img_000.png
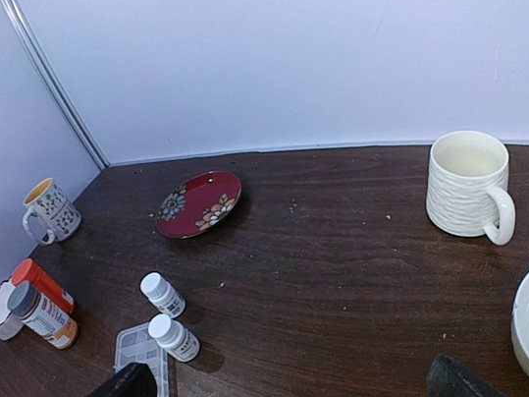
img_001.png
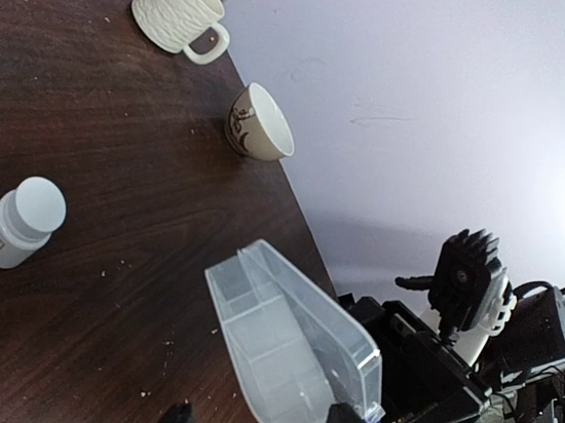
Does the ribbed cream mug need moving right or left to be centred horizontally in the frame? Right
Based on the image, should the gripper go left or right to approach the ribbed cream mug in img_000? Right
